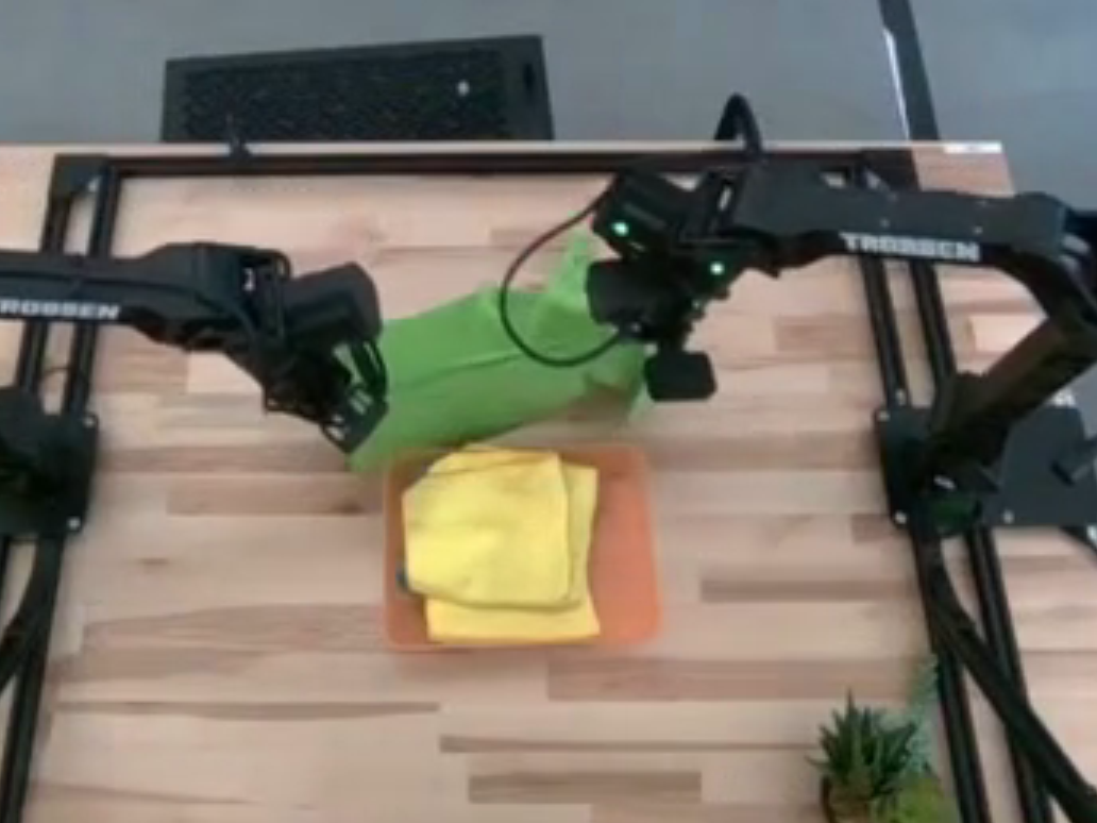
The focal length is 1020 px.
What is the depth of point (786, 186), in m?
0.757
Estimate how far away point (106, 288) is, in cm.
71.2
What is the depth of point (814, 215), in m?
0.738
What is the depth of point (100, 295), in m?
0.708
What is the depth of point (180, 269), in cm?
73.7
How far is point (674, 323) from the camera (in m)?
0.908
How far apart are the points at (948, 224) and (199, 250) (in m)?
0.531
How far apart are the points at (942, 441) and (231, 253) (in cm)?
64.2
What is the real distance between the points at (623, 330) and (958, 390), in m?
0.312
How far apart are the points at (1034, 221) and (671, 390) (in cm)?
31.5
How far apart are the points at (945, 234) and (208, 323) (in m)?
0.518
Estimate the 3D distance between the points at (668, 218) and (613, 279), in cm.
9.0
